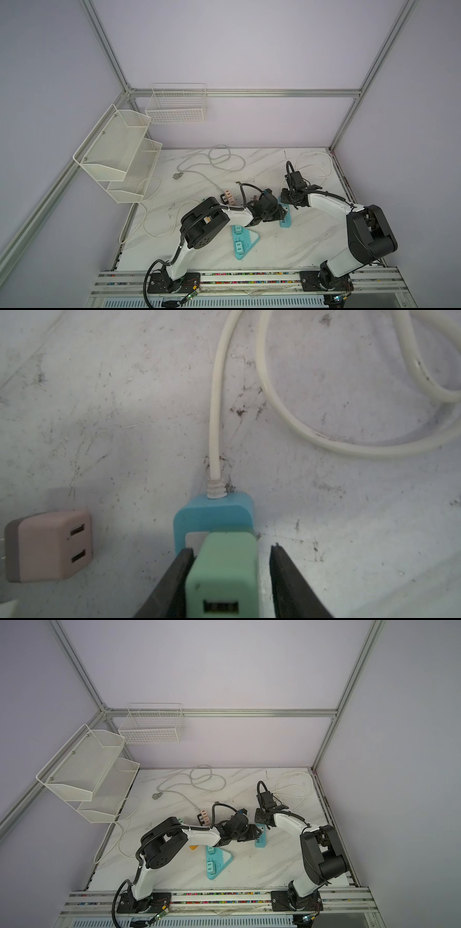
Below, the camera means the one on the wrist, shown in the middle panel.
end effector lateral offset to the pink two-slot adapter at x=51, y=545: Left: 12.1 centimetres
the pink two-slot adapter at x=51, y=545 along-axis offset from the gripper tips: 2.8 centimetres
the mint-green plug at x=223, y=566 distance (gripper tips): 2.7 centimetres
